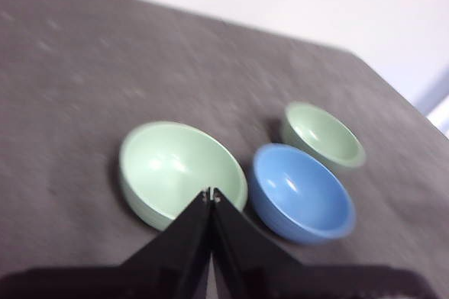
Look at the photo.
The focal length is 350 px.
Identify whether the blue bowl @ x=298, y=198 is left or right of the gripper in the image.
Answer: right
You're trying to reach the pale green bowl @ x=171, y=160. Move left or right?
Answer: left
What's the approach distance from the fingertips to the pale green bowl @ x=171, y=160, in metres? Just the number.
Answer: 0.263
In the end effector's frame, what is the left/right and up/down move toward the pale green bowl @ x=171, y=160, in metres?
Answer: left 0.047; down 0.109
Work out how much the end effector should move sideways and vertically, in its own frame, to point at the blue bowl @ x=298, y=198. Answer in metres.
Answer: right 0.121; down 0.183
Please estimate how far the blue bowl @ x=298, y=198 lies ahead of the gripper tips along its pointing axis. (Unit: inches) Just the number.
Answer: 11.7
